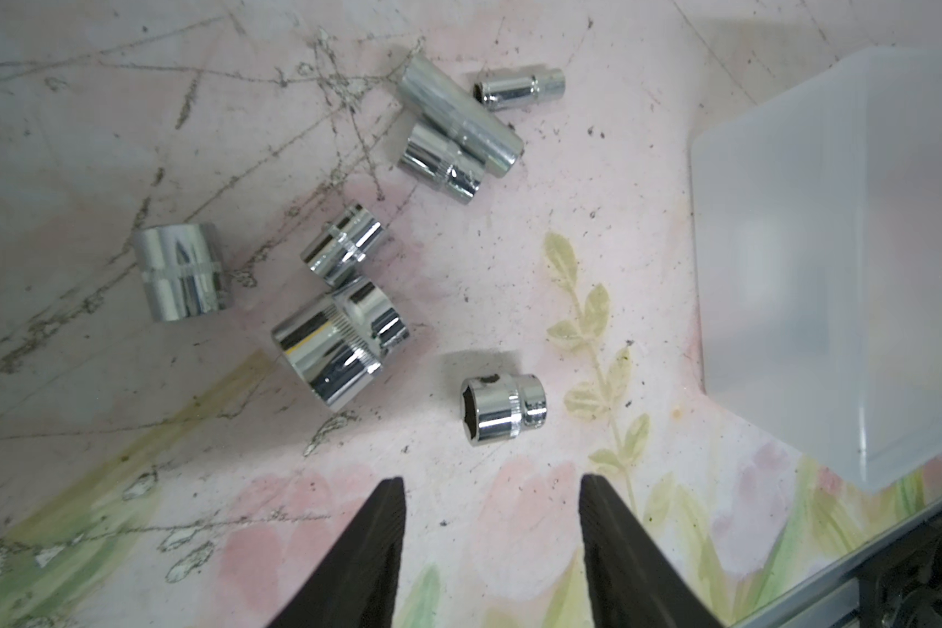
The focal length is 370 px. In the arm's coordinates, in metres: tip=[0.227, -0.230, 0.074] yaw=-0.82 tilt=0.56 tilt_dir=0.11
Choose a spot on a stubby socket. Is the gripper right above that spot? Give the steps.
Stubby socket: pixel (503, 409)
Going straight down, the gripper lands at: (440, 417)
Gap right in the picture ≈ 0.018 m
Gap up in the picture ≈ 0.008 m
Picture right, in the arm's axes = (cos(yaw), sin(yaw)) = (cos(-0.82), sin(-0.82)) = (0.682, -0.731)
Picture up, in the arm's axes = (-sin(yaw), cos(yaw)) = (0.731, 0.682)
Move = gap right · picture right + gap up · picture up = 0.018 · (0.682, -0.731) + 0.008 · (0.731, 0.682) = (0.018, -0.008) m
New position = tip + move = (0.227, -0.230) + (0.018, -0.008) = (0.245, -0.238) m
Distance to move = √(0.018² + (-0.008)²) = 0.01970 m
Lined up (within 0.02 m)? 0.01970 < 0.02, so yes
